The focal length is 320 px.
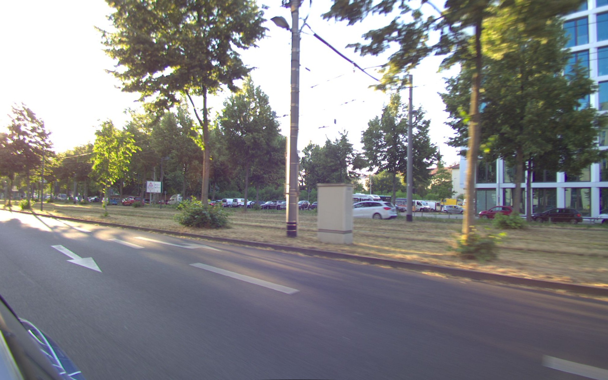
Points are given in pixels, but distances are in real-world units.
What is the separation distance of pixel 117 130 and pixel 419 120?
24.5 metres

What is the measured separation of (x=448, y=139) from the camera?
58.9 ft

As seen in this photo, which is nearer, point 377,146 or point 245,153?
point 245,153

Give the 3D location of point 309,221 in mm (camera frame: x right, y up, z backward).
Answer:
(672, -2102, -20947)

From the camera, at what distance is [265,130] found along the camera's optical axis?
26.4m

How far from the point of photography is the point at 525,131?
14.9 m

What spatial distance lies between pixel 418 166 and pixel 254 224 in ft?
61.9

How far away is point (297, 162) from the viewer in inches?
400

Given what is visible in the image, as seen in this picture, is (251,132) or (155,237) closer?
(155,237)

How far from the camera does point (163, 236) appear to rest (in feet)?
39.6

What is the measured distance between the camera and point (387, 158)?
1239 inches

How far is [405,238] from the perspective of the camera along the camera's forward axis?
37.5 feet

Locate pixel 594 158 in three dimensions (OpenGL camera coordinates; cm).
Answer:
(1855, 186, -1985)

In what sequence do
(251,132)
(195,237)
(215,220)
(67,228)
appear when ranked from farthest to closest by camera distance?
(251,132) → (67,228) → (215,220) → (195,237)

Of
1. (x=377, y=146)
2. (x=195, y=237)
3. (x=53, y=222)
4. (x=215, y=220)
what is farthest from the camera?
(x=377, y=146)

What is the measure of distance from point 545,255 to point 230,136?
76.3ft

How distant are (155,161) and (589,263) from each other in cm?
4210

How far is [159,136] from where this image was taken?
103 feet

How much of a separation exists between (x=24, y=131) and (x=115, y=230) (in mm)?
26093

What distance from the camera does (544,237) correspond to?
1196cm

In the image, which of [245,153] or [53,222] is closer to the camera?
[53,222]

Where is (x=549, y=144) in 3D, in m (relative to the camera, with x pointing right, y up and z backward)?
(11.25, 1.93, -14.19)

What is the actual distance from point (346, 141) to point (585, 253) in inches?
580
